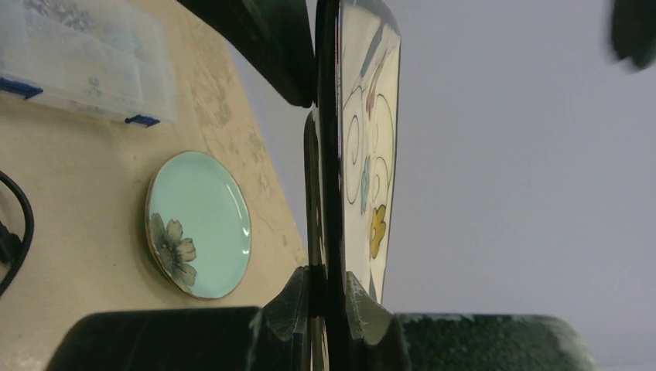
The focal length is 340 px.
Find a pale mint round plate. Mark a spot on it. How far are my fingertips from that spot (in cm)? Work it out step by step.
Where the fingertips would meet: at (328, 272), depth ≈ 14.6 cm
Pale mint round plate: at (196, 210), depth ≈ 45.4 cm
Ahead = object depth − fingertip depth = 45.4 − 14.6 = 30.8 cm
Right of the fingertips ≈ -18.4 cm
Down from the fingertips ≈ -0.8 cm
Total distance = √(ahead² + right² + down²) = √(30.8² + (-18.4)² + (-0.8)²) = 35.9 cm
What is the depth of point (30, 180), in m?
0.28
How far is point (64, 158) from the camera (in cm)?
31.6
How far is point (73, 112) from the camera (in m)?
0.33
